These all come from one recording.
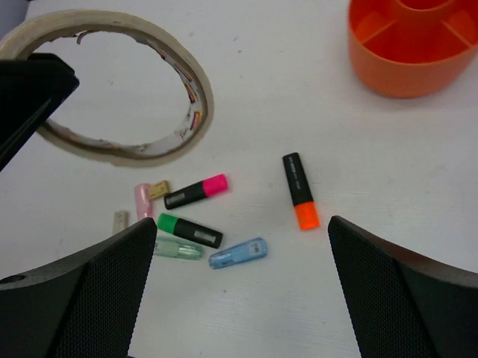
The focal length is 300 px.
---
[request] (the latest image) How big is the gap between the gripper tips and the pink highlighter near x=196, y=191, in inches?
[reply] Around 11.6 inches
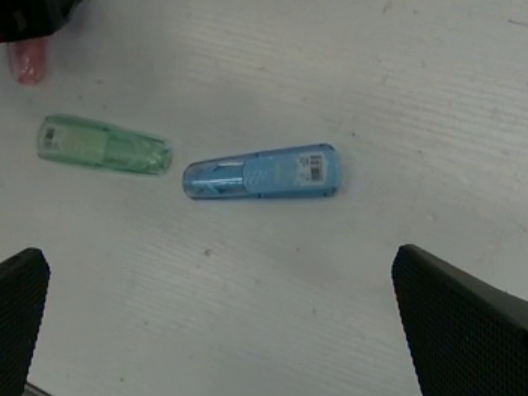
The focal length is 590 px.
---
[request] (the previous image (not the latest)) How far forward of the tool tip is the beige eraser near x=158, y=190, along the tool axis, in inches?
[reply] Around 8.1 inches
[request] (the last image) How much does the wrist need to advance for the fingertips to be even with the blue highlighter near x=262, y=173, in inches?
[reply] Around 4.6 inches
